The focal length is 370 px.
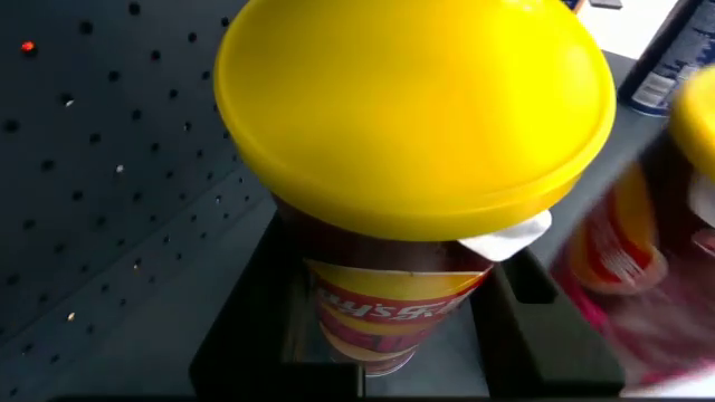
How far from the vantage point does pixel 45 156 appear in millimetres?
208

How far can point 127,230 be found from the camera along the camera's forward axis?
0.267 m

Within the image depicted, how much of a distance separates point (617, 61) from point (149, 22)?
0.544 metres

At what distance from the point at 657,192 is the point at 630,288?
0.127 feet

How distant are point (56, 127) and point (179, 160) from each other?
80 millimetres

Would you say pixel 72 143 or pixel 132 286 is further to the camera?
pixel 132 286

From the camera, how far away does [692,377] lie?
135mm

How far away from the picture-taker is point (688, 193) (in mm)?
102

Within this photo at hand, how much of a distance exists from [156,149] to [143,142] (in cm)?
1.1

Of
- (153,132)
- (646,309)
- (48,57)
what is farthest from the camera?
(153,132)

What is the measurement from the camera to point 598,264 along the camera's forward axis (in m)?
0.142

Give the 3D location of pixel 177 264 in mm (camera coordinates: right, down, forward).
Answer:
(-154, 47, 306)

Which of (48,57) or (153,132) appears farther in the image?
(153,132)

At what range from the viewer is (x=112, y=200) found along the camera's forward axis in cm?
24.9

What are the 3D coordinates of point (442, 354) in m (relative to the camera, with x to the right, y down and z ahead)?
(0.059, 0.101, 0.252)

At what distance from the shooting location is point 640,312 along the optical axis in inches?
5.17

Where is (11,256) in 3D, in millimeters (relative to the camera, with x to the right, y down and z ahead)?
(-208, 28, 215)

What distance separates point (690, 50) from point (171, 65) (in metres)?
0.487

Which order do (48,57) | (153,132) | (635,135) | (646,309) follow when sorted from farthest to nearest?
(635,135), (153,132), (48,57), (646,309)

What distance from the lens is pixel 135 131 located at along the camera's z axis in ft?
0.789

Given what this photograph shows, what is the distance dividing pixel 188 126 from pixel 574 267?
264 millimetres

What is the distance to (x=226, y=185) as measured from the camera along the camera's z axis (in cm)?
32.2

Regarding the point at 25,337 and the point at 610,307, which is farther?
the point at 25,337
